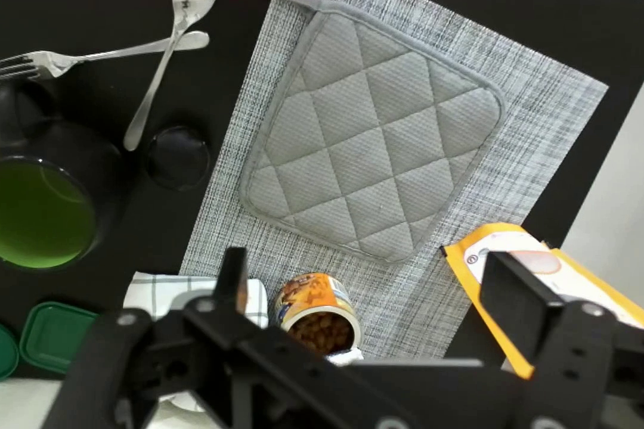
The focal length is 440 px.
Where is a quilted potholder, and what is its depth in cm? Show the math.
Location: (372, 131)
Opposite edges: (313, 240), (420, 44)
Apparent span = √((420 - 313)² + (240 - 44)²) = 223 px
Real span ≈ 20.5 cm
Depth = focal length × real span / apparent span = 440 × 20.5 / 223 = 40.4 cm
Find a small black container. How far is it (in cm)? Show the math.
Location: (178, 156)
Opposite edges: (170, 189), (184, 125)
Apparent span = √((184 - 170)² + (189 - 125)²) = 66 px
Real span ≈ 5.5 cm
Depth = focal length × real span / apparent span = 440 × 5.5 / 66 = 36.7 cm
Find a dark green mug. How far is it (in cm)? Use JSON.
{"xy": [31, 209], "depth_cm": 35.4}
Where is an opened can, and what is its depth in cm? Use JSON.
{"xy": [312, 292], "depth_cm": 44.0}
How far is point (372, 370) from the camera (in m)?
0.092
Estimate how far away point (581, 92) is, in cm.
40.8
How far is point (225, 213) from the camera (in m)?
0.433
